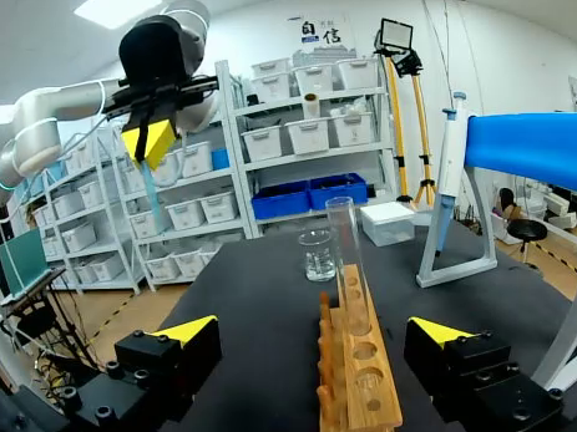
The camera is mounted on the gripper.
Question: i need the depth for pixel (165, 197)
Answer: The depth is 2545 millimetres.

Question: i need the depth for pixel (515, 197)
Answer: The depth is 2022 millimetres.

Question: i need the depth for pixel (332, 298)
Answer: The depth is 424 millimetres.

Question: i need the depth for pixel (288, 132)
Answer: The depth is 1906 millimetres.

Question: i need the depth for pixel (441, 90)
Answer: The depth is 2052 millimetres.

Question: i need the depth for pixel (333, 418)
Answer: The depth is 188 millimetres.

